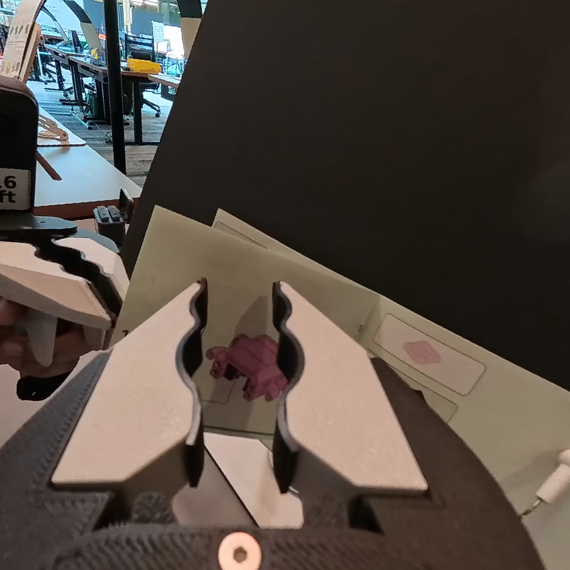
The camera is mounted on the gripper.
Quick one: depth of the spot at <229, 23> in cm? 27.9 centimetres.
Tell me the distance between the camera and the dark board at pixel <411, 80>. In cm, please. 20.6 centimetres.
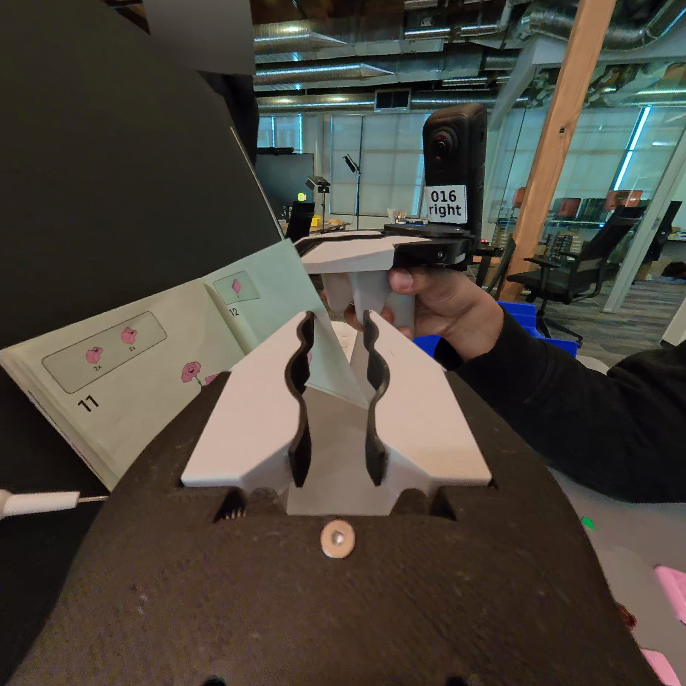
Quick one: depth of the black board at pixel <111, 185> in cm? 16.9 centimetres.
Tell me the distance between the camera and the spot at <30, 407>. In cm, please. 11.0 centimetres.
